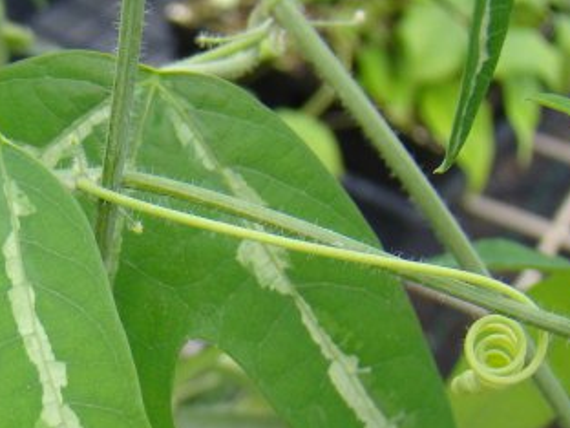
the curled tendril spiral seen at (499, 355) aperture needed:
0.8 cm.
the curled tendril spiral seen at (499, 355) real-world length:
1.2 cm.
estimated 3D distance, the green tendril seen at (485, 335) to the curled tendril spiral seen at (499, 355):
1.6 cm.
